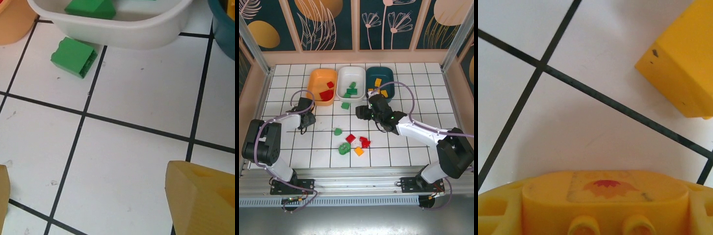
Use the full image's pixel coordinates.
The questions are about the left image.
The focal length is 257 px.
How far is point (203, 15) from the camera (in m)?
0.250
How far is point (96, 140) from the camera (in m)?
0.240
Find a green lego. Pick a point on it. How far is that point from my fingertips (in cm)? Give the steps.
Where the fingertips would meet: at (85, 177), depth ≈ 9.3 cm
Green lego: at (75, 56), depth ≈ 26.5 cm
Ahead = object depth - fingertip depth = 26.5 - 9.3 = 17.2 cm
Right of the fingertips ≈ -0.8 cm
Down from the fingertips ≈ -6.1 cm
Total distance = sqrt(ahead^2 + right^2 + down^2) = sqrt(17.2^2 + (-0.8)^2 + (-6.1)^2) = 18.3 cm
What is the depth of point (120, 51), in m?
0.267
